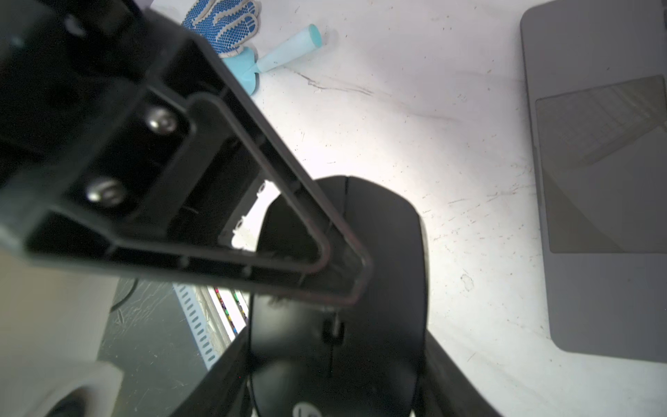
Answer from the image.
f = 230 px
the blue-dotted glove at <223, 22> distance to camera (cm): 37.3
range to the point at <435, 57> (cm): 26.6
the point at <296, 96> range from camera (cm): 33.4
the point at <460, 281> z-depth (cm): 25.4
